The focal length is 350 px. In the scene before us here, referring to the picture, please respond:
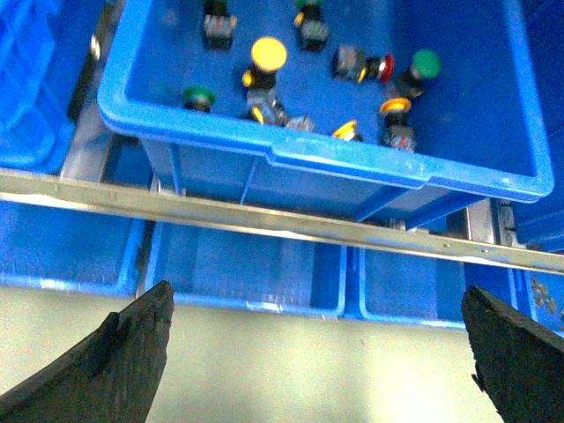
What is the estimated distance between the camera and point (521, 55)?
33.5 centimetres

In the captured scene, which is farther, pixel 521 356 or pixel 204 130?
pixel 204 130

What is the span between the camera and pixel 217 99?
421mm

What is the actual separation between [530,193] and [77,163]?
389 millimetres

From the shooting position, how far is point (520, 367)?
7.7 cm

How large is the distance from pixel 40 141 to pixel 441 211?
0.38 meters

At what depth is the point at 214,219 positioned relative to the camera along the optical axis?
0.34m

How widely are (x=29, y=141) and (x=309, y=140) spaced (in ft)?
0.81

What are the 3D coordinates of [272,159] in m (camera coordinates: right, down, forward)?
(-0.006, -0.037, 0.227)

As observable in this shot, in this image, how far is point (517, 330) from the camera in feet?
0.26

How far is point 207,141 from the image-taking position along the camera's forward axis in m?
0.22

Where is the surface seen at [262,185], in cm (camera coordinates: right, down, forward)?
(-1.9, -3.0, 33.7)

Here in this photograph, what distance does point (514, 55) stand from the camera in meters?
0.34

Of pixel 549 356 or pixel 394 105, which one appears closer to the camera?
pixel 549 356

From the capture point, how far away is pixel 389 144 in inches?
17.56

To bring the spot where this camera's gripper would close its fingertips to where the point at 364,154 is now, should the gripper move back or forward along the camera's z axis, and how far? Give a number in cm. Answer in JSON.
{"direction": "forward", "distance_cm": 14.0}

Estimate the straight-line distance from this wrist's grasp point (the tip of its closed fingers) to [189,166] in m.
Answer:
0.23

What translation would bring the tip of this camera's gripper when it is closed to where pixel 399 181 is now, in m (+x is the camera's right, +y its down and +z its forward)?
(0.075, -0.047, 0.148)

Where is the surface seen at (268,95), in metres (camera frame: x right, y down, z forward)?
(-0.015, -0.140, 0.408)

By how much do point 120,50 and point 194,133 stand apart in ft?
0.26

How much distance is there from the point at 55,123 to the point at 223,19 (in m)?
0.23

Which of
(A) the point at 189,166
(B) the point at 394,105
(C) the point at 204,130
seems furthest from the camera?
(B) the point at 394,105

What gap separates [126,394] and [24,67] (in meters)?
0.30

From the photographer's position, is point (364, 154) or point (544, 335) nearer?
point (544, 335)

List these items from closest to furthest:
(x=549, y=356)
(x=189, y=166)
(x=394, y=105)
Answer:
(x=549, y=356), (x=189, y=166), (x=394, y=105)

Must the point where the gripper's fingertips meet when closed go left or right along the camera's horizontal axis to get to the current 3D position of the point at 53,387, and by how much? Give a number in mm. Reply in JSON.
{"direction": "left", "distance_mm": 49}

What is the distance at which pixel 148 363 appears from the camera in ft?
0.28
